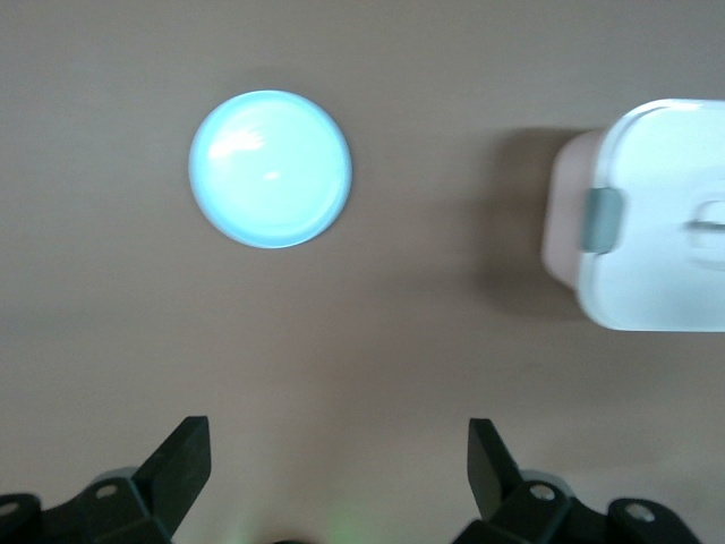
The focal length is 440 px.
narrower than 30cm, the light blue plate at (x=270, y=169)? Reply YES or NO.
YES
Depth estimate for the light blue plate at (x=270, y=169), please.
About 53.2cm
